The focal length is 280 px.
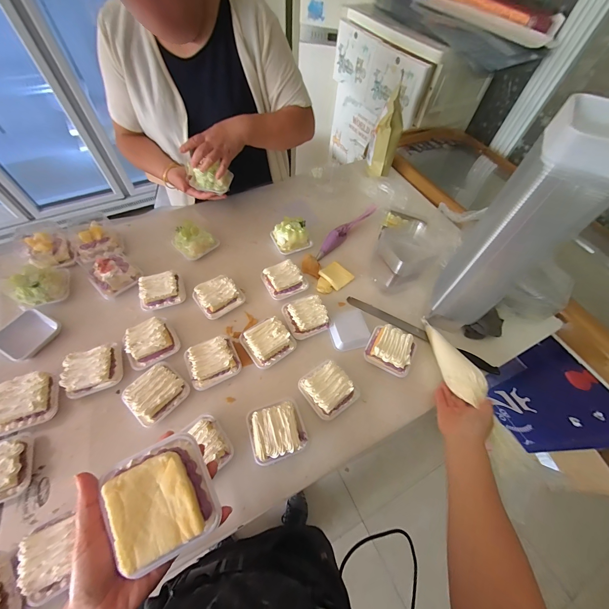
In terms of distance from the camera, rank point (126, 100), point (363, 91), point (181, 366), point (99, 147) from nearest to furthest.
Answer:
1. point (181, 366)
2. point (126, 100)
3. point (363, 91)
4. point (99, 147)

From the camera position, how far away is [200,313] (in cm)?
64.1

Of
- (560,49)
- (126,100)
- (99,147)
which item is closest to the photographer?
(126,100)

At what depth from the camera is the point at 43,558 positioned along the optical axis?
0.384 m

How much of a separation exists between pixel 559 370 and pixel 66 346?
1.246 meters

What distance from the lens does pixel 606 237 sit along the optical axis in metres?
1.087

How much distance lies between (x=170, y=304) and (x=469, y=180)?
1572 millimetres

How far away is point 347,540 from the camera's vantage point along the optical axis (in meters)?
1.160

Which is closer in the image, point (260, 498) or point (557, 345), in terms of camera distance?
point (260, 498)

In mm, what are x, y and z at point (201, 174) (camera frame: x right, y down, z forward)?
(-270, -340, 722)

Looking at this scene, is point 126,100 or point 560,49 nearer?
point 126,100

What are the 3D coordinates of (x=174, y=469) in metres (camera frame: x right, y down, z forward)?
(-0.123, 0.156, 0.261)

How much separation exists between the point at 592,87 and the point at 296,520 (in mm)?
1992

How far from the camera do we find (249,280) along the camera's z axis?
736mm

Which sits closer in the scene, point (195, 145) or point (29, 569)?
point (29, 569)

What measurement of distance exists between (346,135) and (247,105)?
1102 millimetres

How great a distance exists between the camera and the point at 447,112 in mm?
1289

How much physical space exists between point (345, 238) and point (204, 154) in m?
0.419

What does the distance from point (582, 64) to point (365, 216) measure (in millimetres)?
1034

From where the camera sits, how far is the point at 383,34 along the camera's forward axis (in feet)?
3.726

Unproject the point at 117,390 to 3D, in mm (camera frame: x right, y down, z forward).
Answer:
(-371, 172, 548)

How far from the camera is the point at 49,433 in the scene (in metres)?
0.502

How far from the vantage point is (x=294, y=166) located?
2.127m
